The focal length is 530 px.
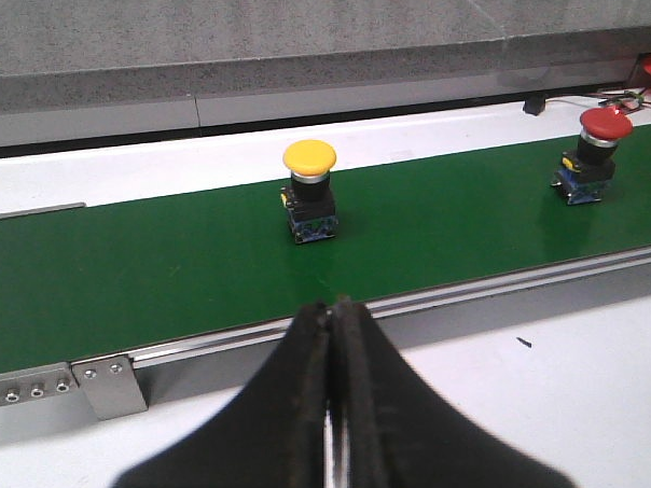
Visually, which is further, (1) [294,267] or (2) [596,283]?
(2) [596,283]

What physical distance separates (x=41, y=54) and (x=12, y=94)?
54 millimetres

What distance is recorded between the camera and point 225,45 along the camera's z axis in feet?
1.911

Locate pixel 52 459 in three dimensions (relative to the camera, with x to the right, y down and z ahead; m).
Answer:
(-0.180, 0.141, 0.359)

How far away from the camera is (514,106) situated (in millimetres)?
693

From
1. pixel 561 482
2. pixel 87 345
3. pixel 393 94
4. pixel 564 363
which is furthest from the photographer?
pixel 393 94

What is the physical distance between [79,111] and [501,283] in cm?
47.2

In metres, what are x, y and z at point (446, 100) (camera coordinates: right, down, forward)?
(0.157, -0.186, 0.678)

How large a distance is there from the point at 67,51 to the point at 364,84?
331 mm

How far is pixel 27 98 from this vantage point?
0.545m

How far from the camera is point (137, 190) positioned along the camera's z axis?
1.824 feet

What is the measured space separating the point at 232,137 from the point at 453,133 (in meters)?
0.270

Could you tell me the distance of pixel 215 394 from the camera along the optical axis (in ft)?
1.293

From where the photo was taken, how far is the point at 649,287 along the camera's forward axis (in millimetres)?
472

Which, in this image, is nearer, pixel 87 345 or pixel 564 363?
pixel 87 345

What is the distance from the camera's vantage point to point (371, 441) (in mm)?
70

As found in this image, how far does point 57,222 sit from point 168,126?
0.229 meters

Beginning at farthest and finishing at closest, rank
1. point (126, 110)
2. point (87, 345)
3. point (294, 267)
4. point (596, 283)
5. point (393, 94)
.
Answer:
point (393, 94) > point (126, 110) > point (596, 283) > point (294, 267) > point (87, 345)

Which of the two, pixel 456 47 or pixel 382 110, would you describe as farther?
pixel 382 110

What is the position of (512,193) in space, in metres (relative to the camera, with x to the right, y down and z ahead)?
(0.161, -0.044, 0.454)

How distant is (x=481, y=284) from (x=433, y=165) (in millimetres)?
139

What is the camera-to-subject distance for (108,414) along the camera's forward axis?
0.374m

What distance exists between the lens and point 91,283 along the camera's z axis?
0.379m
